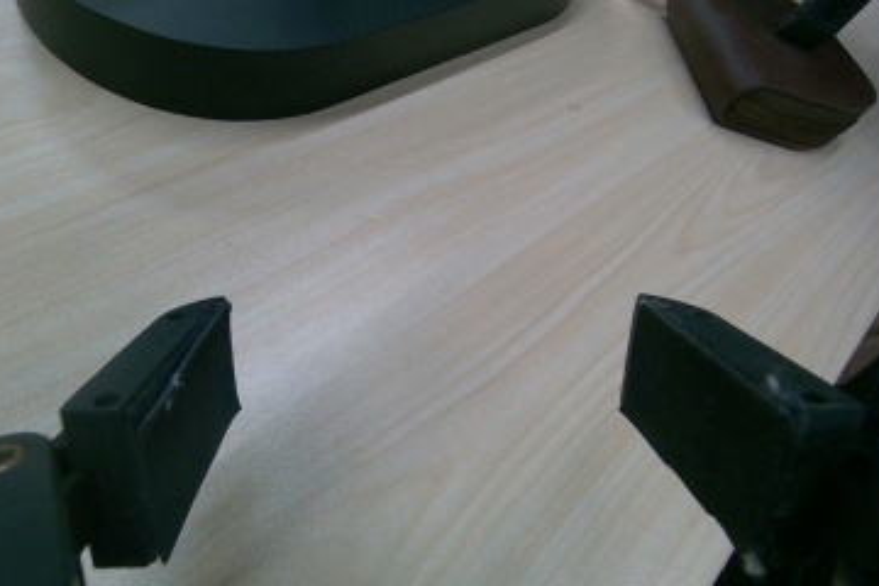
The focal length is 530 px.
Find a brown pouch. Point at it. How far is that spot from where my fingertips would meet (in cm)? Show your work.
Where the fingertips would meet: at (426, 323), depth ≈ 11.2 cm
Brown pouch: at (787, 91), depth ≈ 24.7 cm
Ahead = object depth - fingertip depth = 24.7 - 11.2 = 13.5 cm
Right of the fingertips ≈ 18.3 cm
Down from the fingertips ≈ -10.1 cm
Total distance = √(ahead² + right² + down²) = √(13.5² + 18.3² + (-10.1)²) = 24.9 cm
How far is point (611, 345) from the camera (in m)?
0.175
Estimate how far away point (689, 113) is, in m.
0.263
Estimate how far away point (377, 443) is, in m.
0.140
